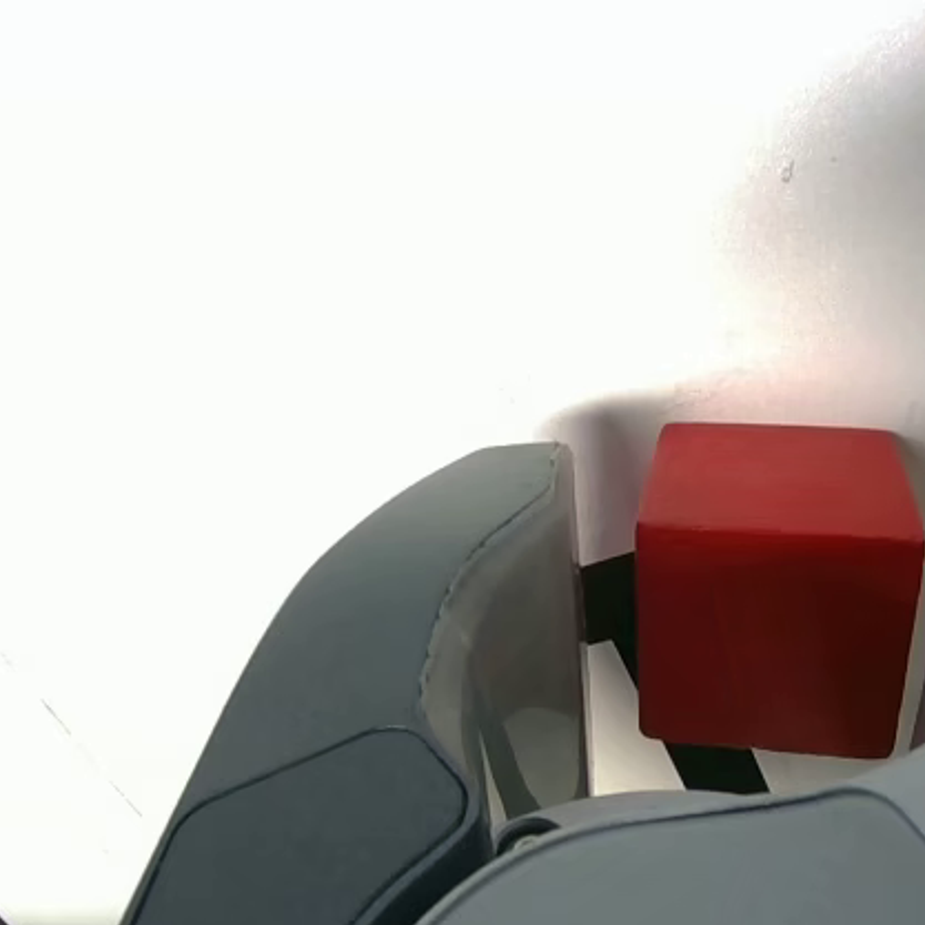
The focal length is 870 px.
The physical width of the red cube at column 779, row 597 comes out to 40 millimetres.
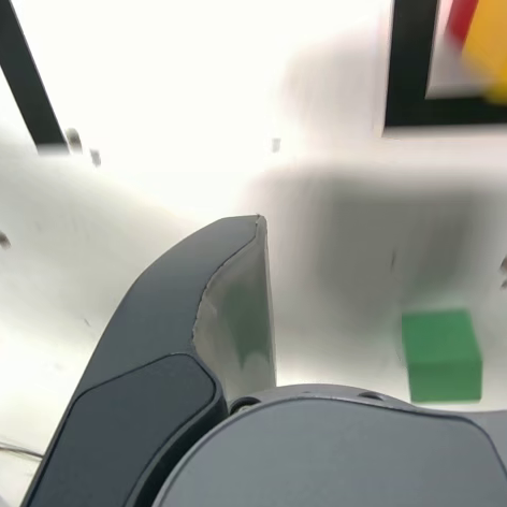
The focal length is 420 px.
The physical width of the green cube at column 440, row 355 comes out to 40 millimetres.
